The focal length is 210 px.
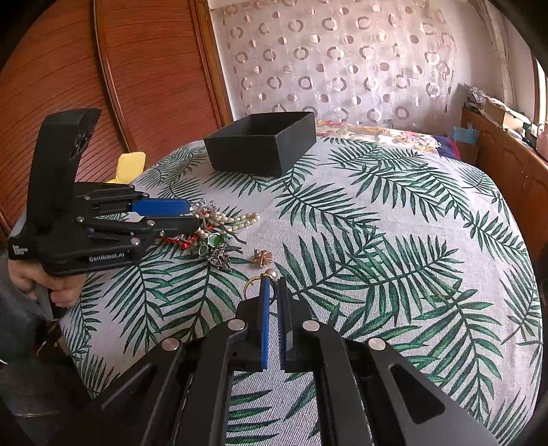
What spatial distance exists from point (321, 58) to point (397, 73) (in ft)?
2.362

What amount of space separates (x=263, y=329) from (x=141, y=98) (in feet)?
3.721

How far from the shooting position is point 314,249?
0.169m

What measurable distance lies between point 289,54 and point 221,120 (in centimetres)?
106.8

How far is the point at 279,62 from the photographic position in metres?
1.591

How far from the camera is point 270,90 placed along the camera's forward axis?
1.844 m

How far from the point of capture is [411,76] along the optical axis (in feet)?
3.909

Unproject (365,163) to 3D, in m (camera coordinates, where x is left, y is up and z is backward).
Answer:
(-0.127, 0.092, -0.259)

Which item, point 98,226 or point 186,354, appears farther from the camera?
point 98,226

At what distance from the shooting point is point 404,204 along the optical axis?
0.188 m

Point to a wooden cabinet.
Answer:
(86, 85)

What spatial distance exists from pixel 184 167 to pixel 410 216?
1.216 ft

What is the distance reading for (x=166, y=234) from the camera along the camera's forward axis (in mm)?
159

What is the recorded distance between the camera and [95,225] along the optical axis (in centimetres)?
11.3

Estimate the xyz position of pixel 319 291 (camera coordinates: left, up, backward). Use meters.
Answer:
(-0.032, -0.042, -0.141)

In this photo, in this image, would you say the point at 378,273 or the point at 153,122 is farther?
the point at 153,122

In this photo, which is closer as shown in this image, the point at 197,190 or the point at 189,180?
the point at 197,190

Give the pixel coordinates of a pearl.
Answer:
(255, 283)

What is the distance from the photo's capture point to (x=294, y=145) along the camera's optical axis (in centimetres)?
26.5

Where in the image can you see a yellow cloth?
(128,166)
